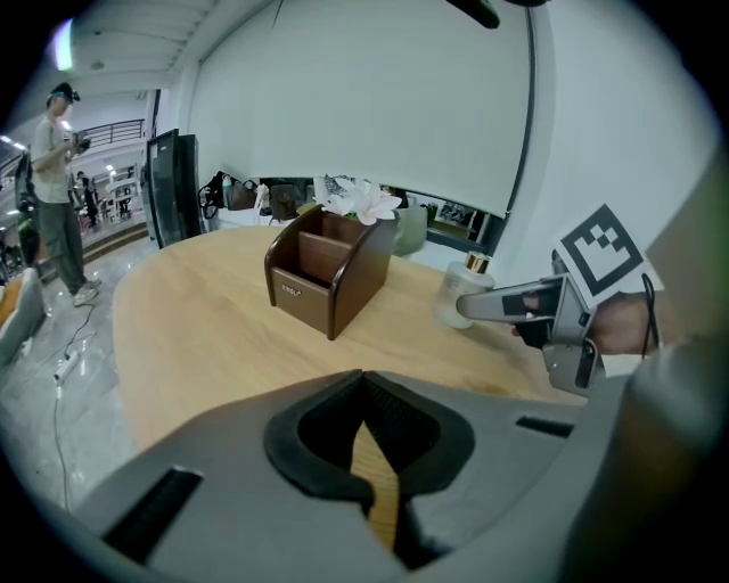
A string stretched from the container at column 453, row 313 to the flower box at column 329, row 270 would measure 0.170 m.
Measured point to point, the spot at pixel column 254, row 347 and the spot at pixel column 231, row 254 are 0.281 m apart.
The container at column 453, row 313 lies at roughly 0.212 m from the camera.
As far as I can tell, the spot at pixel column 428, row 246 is 0.806 m from the camera.
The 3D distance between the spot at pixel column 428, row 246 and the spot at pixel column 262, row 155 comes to 1.325 m.
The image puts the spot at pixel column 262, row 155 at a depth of 0.970 m.
